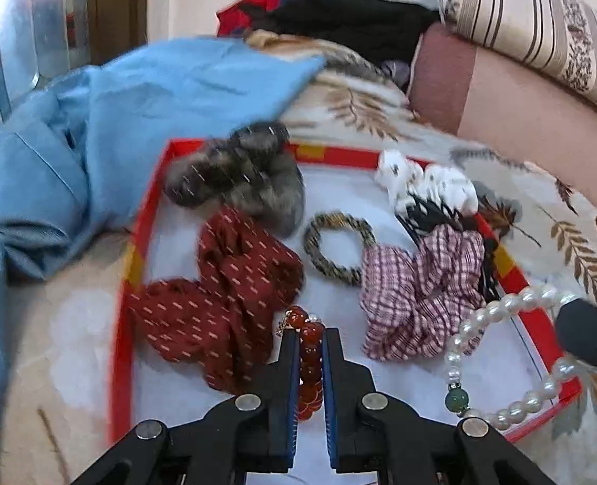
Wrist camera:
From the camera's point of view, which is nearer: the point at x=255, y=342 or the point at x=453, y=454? The point at x=453, y=454
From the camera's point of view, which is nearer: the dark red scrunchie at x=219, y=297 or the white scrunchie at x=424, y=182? The dark red scrunchie
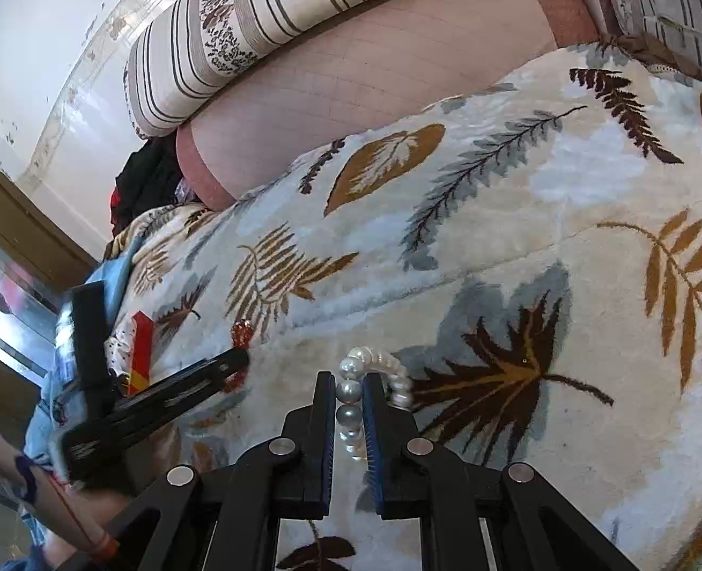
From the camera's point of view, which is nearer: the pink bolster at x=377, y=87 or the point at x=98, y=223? The pink bolster at x=377, y=87
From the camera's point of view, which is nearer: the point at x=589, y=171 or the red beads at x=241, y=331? The point at x=589, y=171
